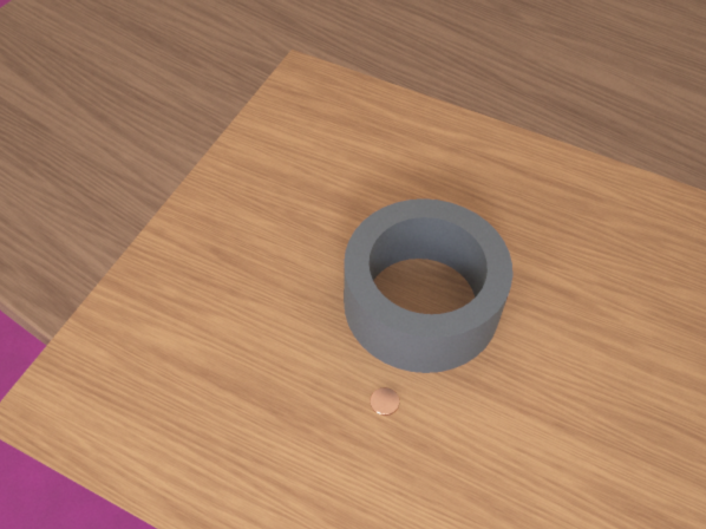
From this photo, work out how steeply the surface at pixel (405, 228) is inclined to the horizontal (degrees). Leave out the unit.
90
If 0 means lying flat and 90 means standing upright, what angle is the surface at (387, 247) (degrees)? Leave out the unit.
90
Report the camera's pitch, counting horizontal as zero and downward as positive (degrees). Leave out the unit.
55
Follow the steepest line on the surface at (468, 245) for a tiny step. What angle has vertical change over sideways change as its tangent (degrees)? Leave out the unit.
90
